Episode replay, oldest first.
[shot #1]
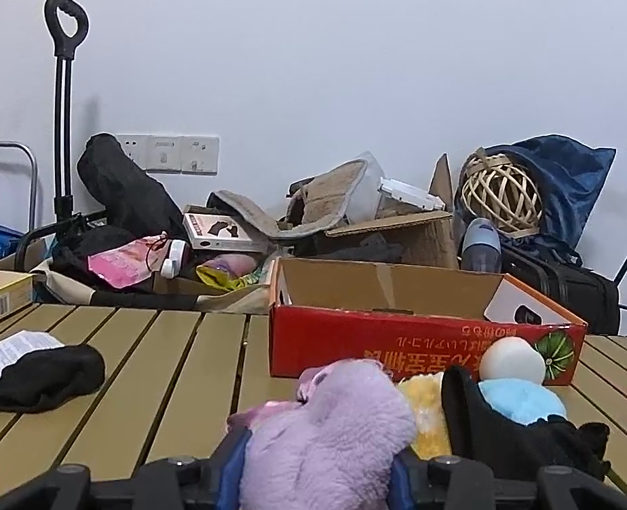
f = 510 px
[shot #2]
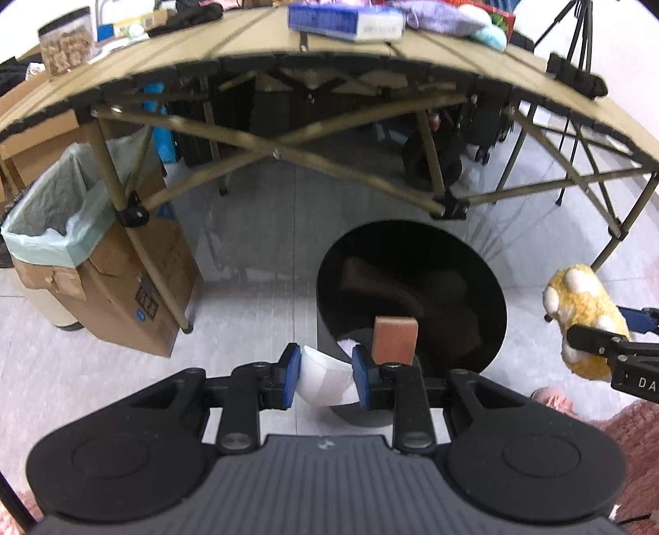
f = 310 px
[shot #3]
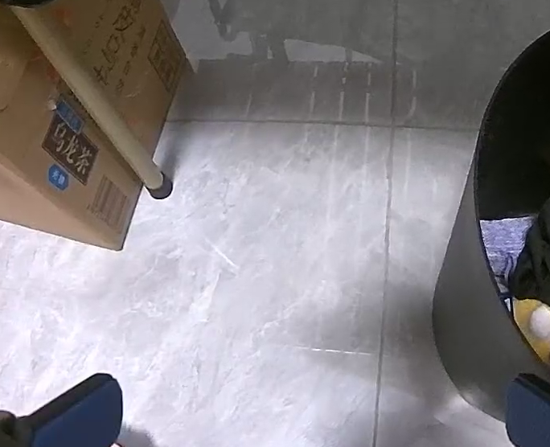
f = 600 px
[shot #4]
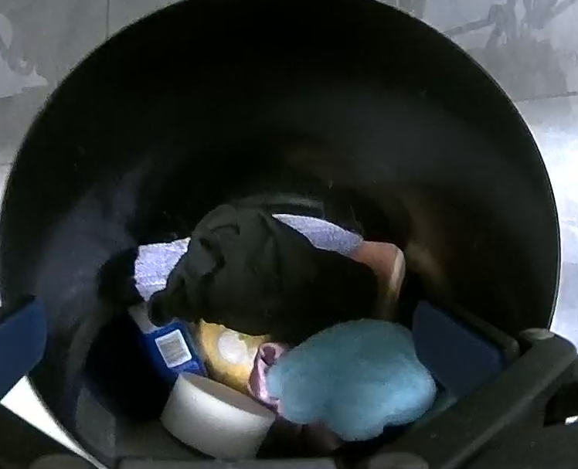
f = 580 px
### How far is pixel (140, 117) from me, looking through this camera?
Approx. 0.278 m

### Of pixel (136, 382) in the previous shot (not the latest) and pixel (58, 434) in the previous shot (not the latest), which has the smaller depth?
Pixel (58, 434) in the previous shot (not the latest)

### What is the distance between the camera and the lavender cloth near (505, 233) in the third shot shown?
Approx. 0.379 m

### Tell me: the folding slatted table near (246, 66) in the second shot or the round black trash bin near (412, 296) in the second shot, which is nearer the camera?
The folding slatted table

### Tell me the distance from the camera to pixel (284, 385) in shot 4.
Approx. 0.303 m

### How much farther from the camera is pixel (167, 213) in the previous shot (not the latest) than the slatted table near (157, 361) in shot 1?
0.076 m

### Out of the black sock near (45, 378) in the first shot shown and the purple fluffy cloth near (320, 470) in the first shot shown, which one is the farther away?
The black sock

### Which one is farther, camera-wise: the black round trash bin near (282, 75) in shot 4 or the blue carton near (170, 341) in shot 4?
The blue carton

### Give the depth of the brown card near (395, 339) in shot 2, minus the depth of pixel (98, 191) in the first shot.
-0.585 m

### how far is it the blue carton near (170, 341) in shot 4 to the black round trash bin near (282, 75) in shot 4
Approx. 0.167 m

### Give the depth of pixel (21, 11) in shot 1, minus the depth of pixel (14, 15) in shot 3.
0.736 m

